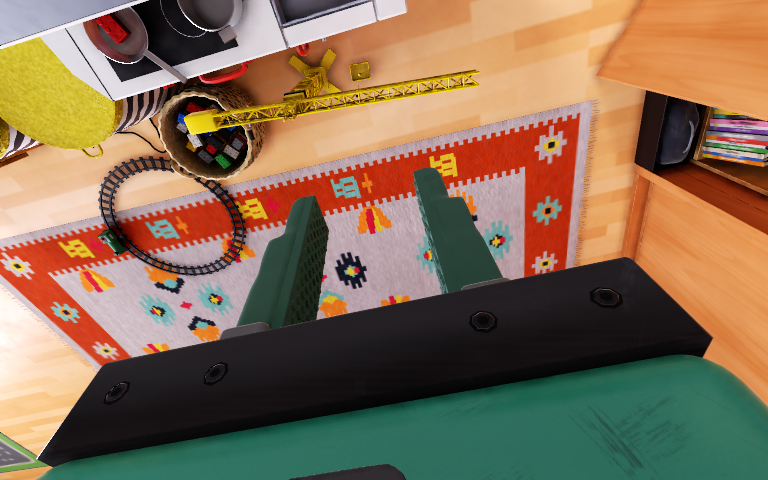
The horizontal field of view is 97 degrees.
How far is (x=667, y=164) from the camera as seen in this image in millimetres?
1431

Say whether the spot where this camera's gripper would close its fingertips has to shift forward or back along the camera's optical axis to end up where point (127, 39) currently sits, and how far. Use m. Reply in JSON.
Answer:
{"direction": "forward", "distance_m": 0.552}

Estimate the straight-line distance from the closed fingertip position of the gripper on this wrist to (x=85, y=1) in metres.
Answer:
0.549

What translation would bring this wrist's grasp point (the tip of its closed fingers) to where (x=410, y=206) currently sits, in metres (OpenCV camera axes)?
(0.130, -0.139, 1.430)

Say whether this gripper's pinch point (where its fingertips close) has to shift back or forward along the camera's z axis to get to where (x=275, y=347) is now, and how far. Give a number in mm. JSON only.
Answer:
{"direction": "back", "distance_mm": 86}

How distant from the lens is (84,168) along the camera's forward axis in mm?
1417

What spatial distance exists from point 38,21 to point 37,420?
3.179 metres

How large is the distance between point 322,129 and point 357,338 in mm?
1413

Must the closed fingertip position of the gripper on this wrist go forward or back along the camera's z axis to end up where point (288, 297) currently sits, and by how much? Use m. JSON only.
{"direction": "back", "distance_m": 0.055}

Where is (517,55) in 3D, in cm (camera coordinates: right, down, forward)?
(49.6, -68.6, 125.9)

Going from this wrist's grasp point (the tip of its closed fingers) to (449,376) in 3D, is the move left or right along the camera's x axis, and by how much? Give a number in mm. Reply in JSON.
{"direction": "right", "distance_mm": 17}

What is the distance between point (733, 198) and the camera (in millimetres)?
1187

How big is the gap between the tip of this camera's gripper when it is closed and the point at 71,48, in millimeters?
940

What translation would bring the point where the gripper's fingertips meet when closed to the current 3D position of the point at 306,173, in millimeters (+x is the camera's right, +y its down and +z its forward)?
(-329, -272, 1318)

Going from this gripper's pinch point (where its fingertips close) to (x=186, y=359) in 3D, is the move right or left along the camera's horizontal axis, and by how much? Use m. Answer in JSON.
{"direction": "left", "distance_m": 0.033}

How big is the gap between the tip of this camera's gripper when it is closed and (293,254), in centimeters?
5.0

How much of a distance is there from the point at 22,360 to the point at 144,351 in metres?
0.736

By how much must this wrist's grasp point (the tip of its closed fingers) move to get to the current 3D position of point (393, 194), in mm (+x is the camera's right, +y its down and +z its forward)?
(50, -190, 1392)

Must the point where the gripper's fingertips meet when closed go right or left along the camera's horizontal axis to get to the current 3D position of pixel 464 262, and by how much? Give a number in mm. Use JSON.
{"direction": "right", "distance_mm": 28}

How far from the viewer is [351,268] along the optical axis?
1.766 m
